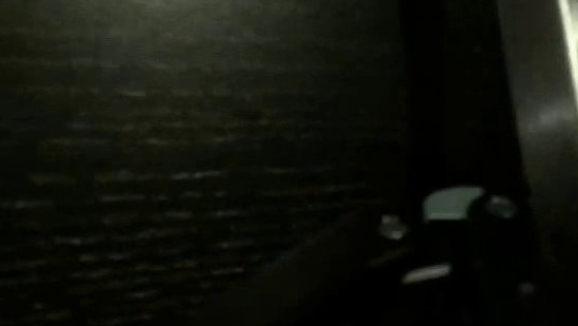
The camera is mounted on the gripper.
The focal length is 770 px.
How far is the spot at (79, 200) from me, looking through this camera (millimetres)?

Roughly 150mm from the viewpoint.

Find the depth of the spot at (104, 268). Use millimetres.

Close to 150mm.

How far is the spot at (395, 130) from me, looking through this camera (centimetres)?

Roughly 17.3cm.

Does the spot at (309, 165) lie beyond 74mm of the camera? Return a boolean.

true

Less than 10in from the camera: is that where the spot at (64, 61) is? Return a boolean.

true

